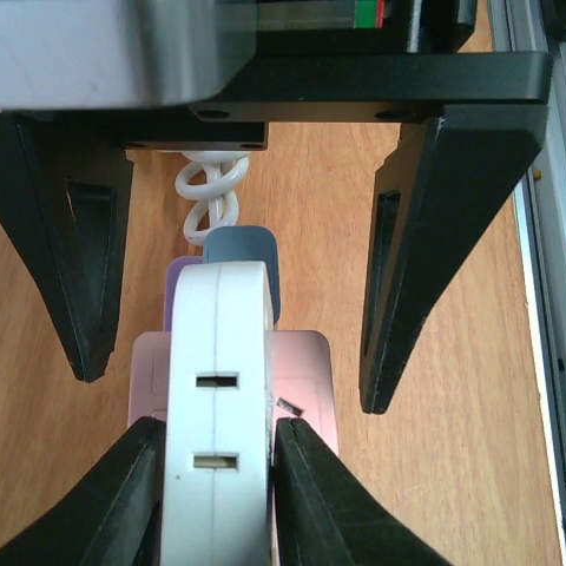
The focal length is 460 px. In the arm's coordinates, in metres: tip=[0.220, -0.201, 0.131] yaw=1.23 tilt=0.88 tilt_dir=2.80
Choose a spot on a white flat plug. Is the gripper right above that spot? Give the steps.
White flat plug: at (217, 342)
Going straight down, the gripper lands at: (222, 443)
Error right in the image ≈ -0.001 m
Error up in the image ≈ 0.015 m
Image right, in the arm's axes = (cos(yaw), sin(yaw)) = (cos(1.23), sin(1.23)) = (0.334, 0.942)
Image up, in the arm's axes = (-sin(yaw), cos(yaw)) = (-0.942, 0.334)
Move = error right × image right + error up × image up = -0.001 × (0.334, 0.942) + 0.015 × (-0.942, 0.334) = (-0.014, 0.004) m
Goal = tip + move = (0.220, -0.201) + (-0.014, 0.004) = (0.206, -0.197) m
Length of the move = √((-0.014)² + 0.004²) = 0.015 m
Lined up (within 0.02 m)? 0.015 < 0.02, so yes
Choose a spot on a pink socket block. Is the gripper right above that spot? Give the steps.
Pink socket block: at (300, 366)
Going straight down, the gripper lands at: (222, 443)
Error right in the image ≈ 0.022 m
Error up in the image ≈ 0.025 m
Image right, in the arm's axes = (cos(yaw), sin(yaw)) = (cos(1.23), sin(1.23)) = (0.334, 0.942)
Image up, in the arm's axes = (-sin(yaw), cos(yaw)) = (-0.942, 0.334)
Move = error right × image right + error up × image up = 0.022 × (0.334, 0.942) + 0.025 × (-0.942, 0.334) = (-0.016, 0.029) m
Goal = tip + move = (0.220, -0.201) + (-0.016, 0.029) = (0.204, -0.172) m
Length of the move = √((-0.016)² + 0.029²) = 0.033 m
Lined up (within 0.02 m)? 0.033 ≥ 0.02, so no
